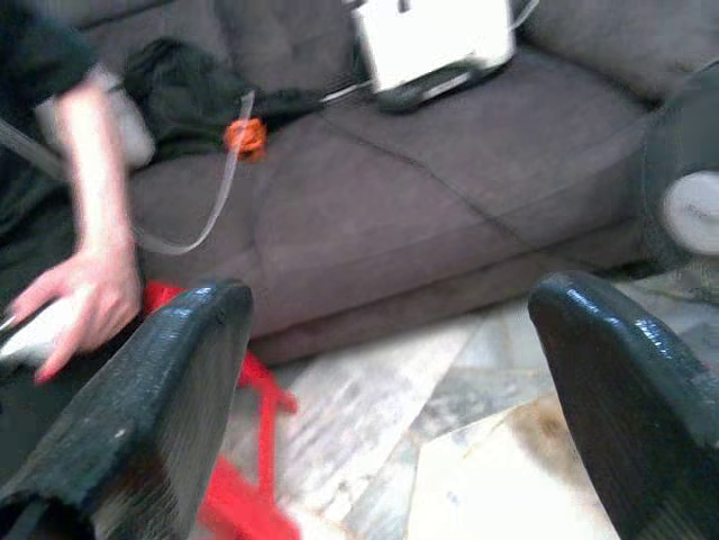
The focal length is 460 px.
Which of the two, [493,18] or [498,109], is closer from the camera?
[498,109]

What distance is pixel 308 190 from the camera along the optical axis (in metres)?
0.773

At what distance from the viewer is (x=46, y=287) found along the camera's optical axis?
447 millimetres

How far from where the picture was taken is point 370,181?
75.0 cm

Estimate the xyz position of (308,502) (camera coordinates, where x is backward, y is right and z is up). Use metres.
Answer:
(-0.830, -0.100, -0.424)

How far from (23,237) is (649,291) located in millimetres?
1070

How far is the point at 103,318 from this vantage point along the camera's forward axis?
476mm

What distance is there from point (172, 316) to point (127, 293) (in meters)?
0.502

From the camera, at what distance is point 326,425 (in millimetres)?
925

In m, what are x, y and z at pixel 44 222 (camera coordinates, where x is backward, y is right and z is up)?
(-0.544, -0.383, 0.058)

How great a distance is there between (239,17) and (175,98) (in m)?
0.229

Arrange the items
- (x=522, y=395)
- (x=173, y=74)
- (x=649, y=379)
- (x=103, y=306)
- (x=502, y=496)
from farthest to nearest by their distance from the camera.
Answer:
(x=173, y=74) > (x=522, y=395) > (x=502, y=496) > (x=103, y=306) > (x=649, y=379)

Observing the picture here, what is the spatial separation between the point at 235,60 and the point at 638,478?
1.128 meters

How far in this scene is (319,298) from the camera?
0.802 m

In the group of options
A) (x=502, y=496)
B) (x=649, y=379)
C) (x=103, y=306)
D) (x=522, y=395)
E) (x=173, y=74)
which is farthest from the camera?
(x=173, y=74)

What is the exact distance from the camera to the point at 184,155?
986mm

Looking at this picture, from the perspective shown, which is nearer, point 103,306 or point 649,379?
point 649,379

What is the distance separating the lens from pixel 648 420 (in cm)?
6.5

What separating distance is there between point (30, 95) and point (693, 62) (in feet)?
2.767

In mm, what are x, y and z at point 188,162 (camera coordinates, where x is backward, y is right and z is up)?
(-950, -365, 224)

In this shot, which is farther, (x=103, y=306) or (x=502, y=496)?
(x=502, y=496)

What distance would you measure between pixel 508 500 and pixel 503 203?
0.482m

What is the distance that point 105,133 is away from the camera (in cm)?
55.7
